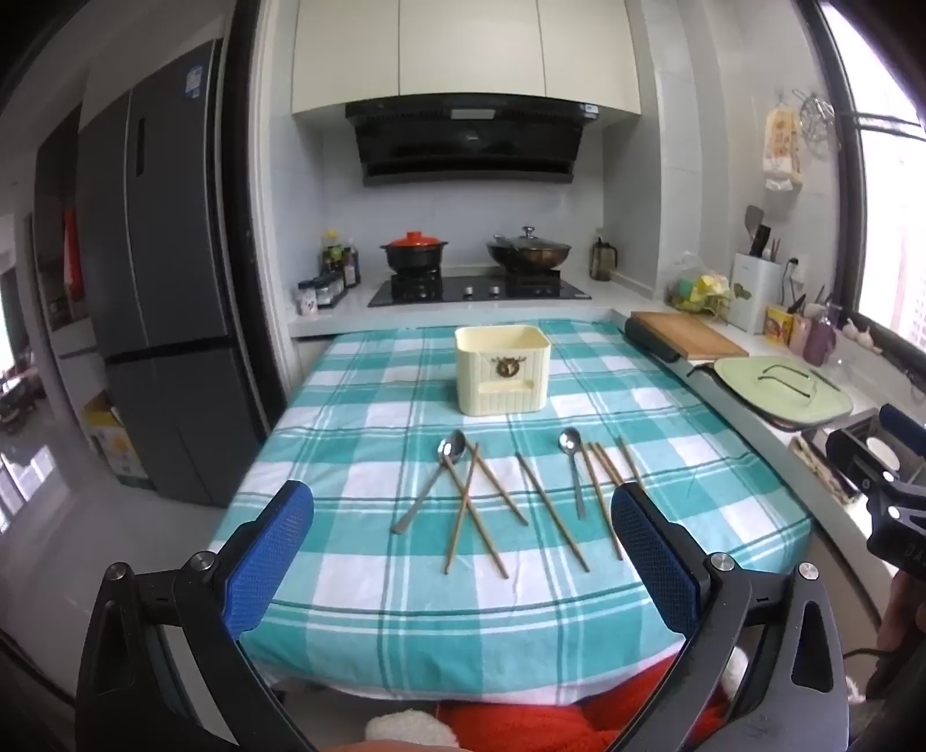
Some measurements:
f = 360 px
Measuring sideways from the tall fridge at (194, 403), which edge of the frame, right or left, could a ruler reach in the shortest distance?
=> Left
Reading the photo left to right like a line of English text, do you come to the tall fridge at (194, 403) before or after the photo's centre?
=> Before
